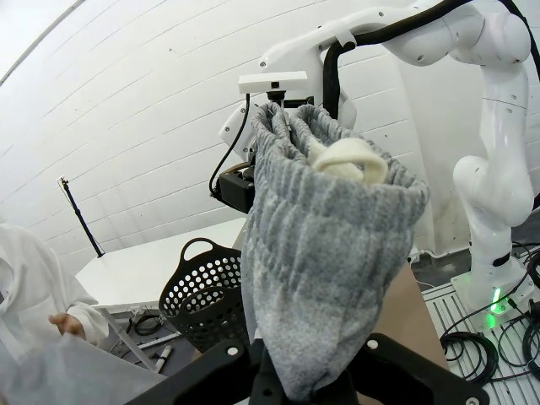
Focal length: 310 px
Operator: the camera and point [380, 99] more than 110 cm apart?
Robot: Yes
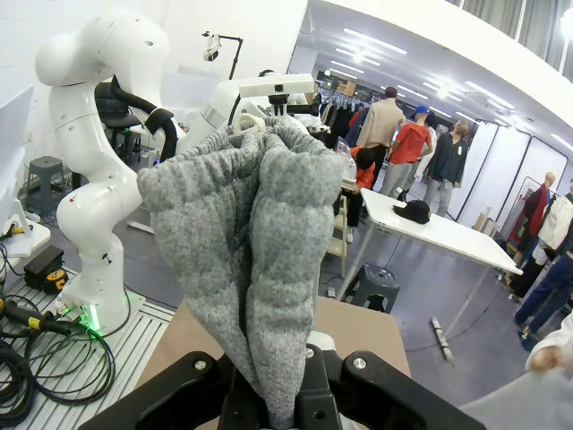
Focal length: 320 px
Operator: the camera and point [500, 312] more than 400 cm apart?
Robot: No
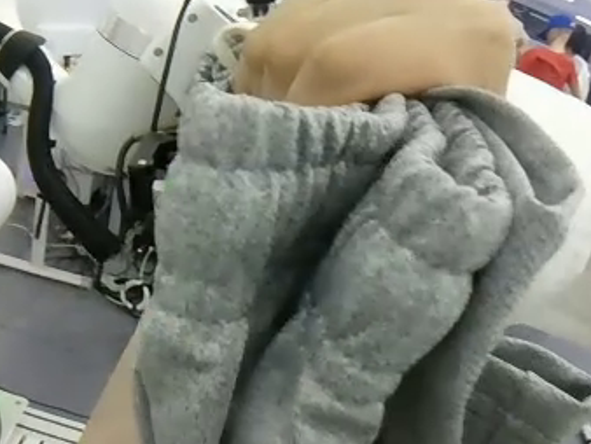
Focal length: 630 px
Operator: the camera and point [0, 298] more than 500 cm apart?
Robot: No
